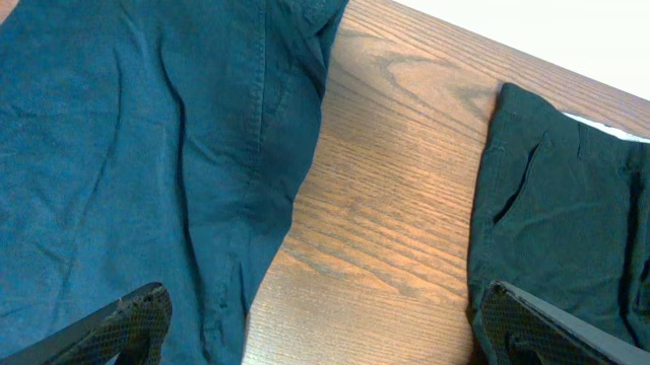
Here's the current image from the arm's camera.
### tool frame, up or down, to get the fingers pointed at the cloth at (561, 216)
It's down.

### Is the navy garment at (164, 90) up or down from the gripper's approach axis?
Move the gripper up.

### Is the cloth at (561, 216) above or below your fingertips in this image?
In the image, the cloth at (561, 216) is above the fingertips.

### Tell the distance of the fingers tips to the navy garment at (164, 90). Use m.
0.229 meters, roughly.

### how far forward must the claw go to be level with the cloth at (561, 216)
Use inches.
It's 10.4 inches.

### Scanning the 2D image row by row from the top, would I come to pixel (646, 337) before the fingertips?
No.

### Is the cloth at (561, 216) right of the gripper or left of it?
The answer is right.

